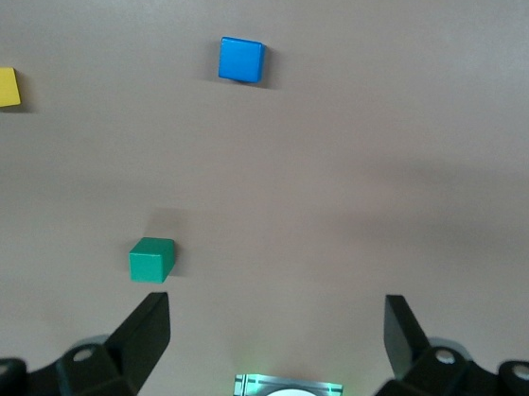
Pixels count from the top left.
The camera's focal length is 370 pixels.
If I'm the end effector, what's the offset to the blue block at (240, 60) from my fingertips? 6.6 cm to the left, 16.2 cm up and 31.3 cm forward.
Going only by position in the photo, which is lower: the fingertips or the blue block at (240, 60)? The fingertips.
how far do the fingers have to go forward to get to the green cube Around 36.3 cm.
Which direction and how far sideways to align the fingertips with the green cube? 21.0 cm to the left.
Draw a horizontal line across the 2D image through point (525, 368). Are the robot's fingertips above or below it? Above.
